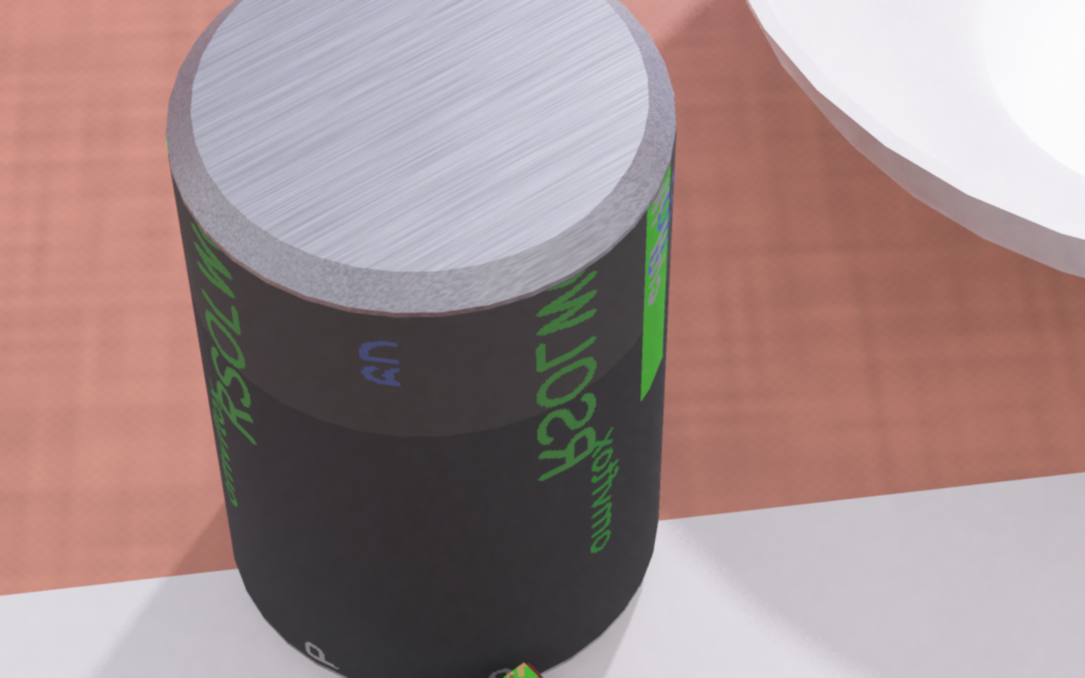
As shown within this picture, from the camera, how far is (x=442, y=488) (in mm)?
425

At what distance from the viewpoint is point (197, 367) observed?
521mm

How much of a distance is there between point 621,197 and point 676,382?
0.121 metres

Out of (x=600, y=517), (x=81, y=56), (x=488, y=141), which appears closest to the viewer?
(x=488, y=141)

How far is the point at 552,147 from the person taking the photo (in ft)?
1.328

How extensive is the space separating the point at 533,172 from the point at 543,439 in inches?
1.71

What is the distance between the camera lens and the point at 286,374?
1.349ft

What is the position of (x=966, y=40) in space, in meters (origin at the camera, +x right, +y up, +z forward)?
(0.084, 0.059, 0.564)

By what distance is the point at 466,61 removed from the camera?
41.5 centimetres

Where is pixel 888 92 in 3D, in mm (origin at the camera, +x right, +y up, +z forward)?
(66, 47, 545)

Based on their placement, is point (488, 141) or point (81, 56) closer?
point (488, 141)

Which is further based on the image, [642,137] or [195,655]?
[195,655]

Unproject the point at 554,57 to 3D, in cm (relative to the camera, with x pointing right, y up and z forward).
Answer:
(0.2, 4.1, 41.5)

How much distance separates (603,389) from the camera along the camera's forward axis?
1.389 feet

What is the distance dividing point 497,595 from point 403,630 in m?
0.018

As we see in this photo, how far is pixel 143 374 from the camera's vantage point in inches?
20.47

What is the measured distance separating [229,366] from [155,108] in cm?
14.8

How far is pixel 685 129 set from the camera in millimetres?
556

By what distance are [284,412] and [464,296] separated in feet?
0.139

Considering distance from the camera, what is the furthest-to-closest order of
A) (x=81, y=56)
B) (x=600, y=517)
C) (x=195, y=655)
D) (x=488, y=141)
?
(x=81, y=56), (x=195, y=655), (x=600, y=517), (x=488, y=141)

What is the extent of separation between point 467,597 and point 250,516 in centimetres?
3.8

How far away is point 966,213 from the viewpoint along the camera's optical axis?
0.484 metres

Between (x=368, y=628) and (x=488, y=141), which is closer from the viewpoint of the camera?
(x=488, y=141)
